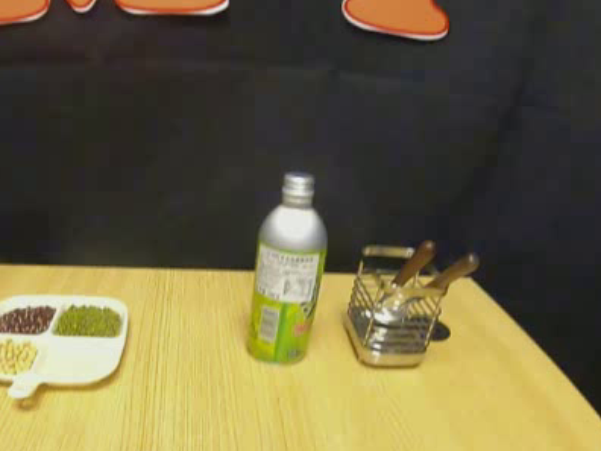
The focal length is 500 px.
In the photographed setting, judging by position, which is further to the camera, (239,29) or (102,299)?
(239,29)

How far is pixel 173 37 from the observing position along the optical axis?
0.644 meters

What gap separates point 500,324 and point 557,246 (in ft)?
1.125

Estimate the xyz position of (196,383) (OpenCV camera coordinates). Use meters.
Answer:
(-0.090, 0.163, 0.421)

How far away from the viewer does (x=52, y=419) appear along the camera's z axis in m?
0.339

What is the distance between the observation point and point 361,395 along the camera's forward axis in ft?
1.425

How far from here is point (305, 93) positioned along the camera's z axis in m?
0.696

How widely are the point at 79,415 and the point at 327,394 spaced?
0.725ft

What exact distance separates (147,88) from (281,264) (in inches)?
15.91

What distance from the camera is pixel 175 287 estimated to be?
1.973ft

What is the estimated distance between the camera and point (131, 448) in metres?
0.327

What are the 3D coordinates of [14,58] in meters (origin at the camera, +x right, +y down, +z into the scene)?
(-0.401, -0.309, 0.625)

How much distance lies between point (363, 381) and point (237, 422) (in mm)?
137

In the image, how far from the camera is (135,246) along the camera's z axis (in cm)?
74.5

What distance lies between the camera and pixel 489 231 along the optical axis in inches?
31.92

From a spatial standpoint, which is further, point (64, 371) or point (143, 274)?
point (143, 274)

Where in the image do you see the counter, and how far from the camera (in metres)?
[195, 444], 0.344 metres

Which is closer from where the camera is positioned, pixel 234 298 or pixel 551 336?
pixel 234 298
